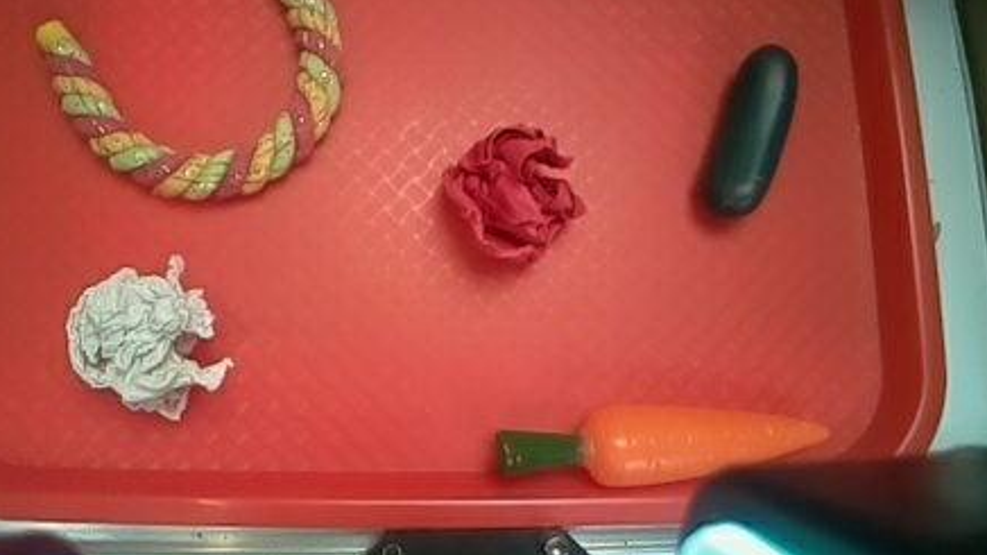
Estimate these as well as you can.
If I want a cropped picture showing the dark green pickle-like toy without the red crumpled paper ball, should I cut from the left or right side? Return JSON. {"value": "left"}
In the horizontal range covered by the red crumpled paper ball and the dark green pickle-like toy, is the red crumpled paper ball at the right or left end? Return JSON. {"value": "left"}
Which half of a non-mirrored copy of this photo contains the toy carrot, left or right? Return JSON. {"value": "right"}
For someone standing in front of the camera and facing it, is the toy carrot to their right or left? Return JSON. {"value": "left"}
